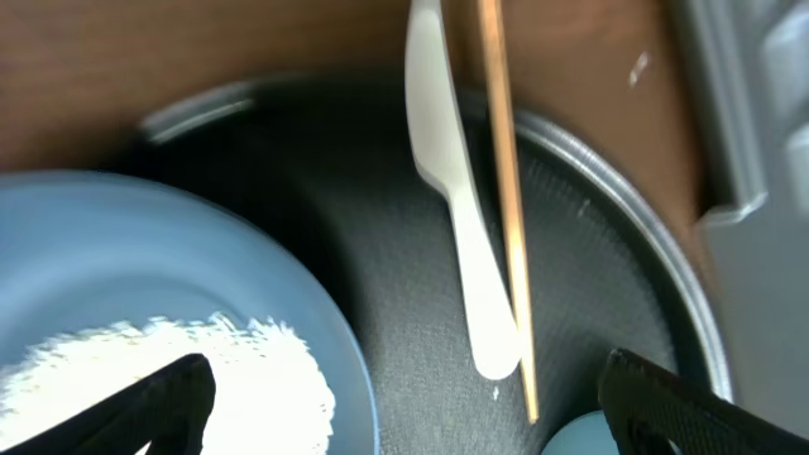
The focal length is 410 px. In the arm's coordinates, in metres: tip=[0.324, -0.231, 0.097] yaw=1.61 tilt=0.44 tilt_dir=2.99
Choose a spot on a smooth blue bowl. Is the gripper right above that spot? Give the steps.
Smooth blue bowl: at (121, 252)
Where the gripper would land: (386, 294)
Error right in the picture ~ -0.113 m
Error up in the picture ~ 0.020 m
Picture right, in the arm's axes = (cos(yaw), sin(yaw)) = (cos(1.61), sin(1.61)) = (-0.039, 0.999)
Picture up, in the arm's axes = (-sin(yaw), cos(yaw)) = (-0.999, -0.039)
Move = error right * picture right + error up * picture up = -0.113 * (-0.039, 0.999) + 0.020 * (-0.999, -0.039) = (-0.016, -0.114) m
New position = tip + move = (0.324, -0.231) + (-0.016, -0.114) = (0.308, -0.345) m
Distance to move = sqrt((-0.016)**2 + (-0.114)**2) = 0.115 m
Lined up (within 0.02 m)? 0.115 >= 0.02, so no
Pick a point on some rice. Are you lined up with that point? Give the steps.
Rice: at (273, 408)
Where the gripper would land: (386, 294)
Error right in the picture ~ -0.052 m
Error up in the picture ~ -0.054 m
Picture right, in the arm's axes = (cos(yaw), sin(yaw)) = (cos(1.61), sin(1.61)) = (-0.039, 0.999)
Picture up, in the arm's axes = (-sin(yaw), cos(yaw)) = (-0.999, -0.039)
Move = error right * picture right + error up * picture up = -0.052 * (-0.039, 0.999) + (-0.054) * (-0.999, -0.039) = (0.056, -0.050) m
New position = tip + move = (0.324, -0.231) + (0.056, -0.050) = (0.380, -0.281) m
Distance to move = sqrt(0.056**2 + (-0.050)**2) = 0.075 m
Lined up (within 0.02 m)? 0.075 >= 0.02, so no
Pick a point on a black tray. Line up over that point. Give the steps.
Black tray: at (285, 147)
Where the gripper would land: (386, 294)
Error right in the picture ~ -0.047 m
Error up in the picture ~ 0.068 m
Picture right, in the arm's axes = (cos(yaw), sin(yaw)) = (cos(1.61), sin(1.61)) = (-0.039, 0.999)
Picture up, in the arm's axes = (-sin(yaw), cos(yaw)) = (-0.999, -0.039)
Move = error right * picture right + error up * picture up = -0.047 * (-0.039, 0.999) + 0.068 * (-0.999, -0.039) = (-0.066, -0.050) m
New position = tip + move = (0.324, -0.231) + (-0.066, -0.050) = (0.258, -0.281) m
Distance to move = sqrt((-0.066)**2 + (-0.050)**2) = 0.083 m
Lined up before moving (within 0.02 m)? 0.083 >= 0.02, so no
